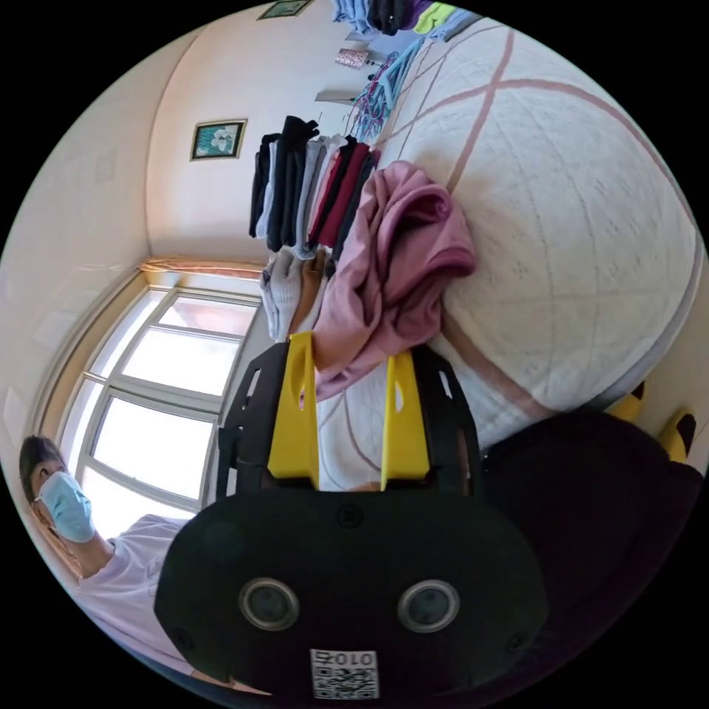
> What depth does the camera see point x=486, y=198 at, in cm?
8 cm
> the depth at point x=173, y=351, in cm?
151 cm
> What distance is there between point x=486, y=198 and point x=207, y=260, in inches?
110 in
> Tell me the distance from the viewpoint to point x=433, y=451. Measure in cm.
7 cm
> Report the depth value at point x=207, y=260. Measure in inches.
75 in
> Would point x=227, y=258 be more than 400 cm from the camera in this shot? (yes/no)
no
